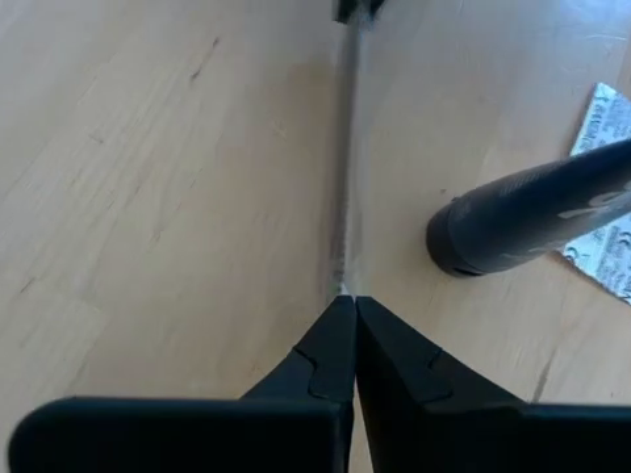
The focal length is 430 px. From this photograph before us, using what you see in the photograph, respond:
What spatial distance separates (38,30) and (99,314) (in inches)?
3.98

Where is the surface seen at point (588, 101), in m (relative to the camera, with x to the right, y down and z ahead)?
(0.123, -0.061, 0.192)

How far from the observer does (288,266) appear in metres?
0.14

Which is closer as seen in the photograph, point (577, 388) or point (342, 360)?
point (342, 360)

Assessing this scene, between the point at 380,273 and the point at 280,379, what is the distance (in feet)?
0.30

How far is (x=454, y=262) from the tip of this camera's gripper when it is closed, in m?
0.06

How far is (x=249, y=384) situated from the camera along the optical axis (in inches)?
5.27

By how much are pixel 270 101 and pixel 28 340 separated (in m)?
0.11

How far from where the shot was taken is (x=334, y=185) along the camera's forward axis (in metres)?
0.16

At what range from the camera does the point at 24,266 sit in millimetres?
128

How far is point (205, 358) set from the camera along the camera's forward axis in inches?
5.23

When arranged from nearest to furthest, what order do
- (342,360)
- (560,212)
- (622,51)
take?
(342,360) < (560,212) < (622,51)

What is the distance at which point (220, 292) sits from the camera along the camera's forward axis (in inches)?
5.45

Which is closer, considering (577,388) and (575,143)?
(577,388)

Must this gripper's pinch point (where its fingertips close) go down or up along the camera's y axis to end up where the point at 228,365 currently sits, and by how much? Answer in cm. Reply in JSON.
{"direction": "down", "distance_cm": 2.1}

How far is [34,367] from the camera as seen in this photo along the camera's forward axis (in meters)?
0.12

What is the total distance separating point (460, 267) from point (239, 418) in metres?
0.13

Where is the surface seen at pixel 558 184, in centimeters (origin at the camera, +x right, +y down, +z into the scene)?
(5.2, -1.1, 9.1)

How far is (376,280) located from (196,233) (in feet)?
0.21

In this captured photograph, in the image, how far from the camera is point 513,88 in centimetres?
18.5

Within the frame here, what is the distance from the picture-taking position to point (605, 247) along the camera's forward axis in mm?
175

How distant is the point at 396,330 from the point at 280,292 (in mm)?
65

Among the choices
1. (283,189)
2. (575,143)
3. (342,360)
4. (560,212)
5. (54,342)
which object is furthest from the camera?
(575,143)

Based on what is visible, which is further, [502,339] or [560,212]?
[502,339]

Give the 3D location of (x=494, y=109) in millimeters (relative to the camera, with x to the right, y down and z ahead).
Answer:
(75, -53, 180)

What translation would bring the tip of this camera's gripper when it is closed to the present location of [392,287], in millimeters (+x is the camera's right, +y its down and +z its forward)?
(18, -2, 42)

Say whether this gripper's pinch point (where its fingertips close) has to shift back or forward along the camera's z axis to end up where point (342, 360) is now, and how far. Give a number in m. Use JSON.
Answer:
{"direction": "back", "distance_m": 0.039}
